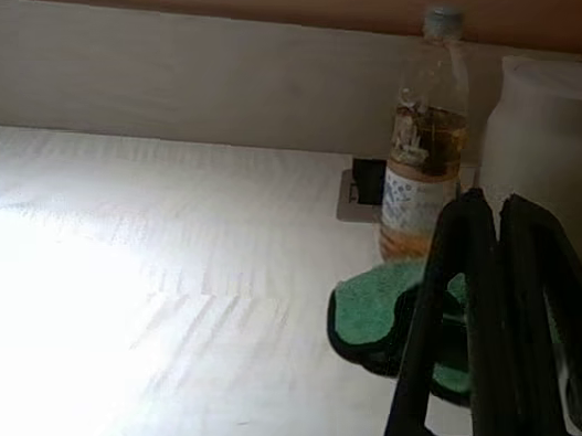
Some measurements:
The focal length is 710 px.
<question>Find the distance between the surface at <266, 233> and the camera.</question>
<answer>about 709 mm</answer>
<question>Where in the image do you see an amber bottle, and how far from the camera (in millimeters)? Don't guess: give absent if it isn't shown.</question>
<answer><421, 148>, 596 mm</answer>
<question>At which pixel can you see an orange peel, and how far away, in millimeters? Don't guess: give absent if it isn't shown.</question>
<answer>absent</answer>
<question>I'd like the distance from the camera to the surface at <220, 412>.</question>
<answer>about 488 mm</answer>
